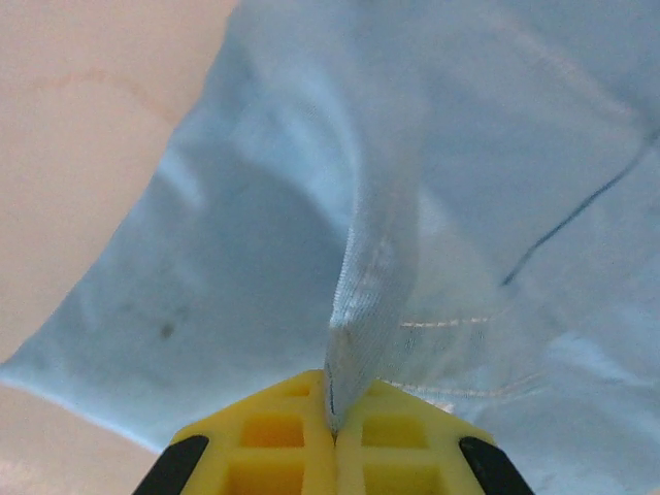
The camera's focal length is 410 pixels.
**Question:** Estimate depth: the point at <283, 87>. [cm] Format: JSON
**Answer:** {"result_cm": 14.5}

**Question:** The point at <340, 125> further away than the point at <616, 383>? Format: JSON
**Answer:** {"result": false}

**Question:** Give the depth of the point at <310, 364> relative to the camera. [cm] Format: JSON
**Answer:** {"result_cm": 14.2}

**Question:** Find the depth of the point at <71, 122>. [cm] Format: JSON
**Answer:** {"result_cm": 15.4}

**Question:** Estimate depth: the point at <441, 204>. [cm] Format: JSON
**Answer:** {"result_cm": 15.5}

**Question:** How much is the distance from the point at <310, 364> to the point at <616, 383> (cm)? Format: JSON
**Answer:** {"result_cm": 13.5}

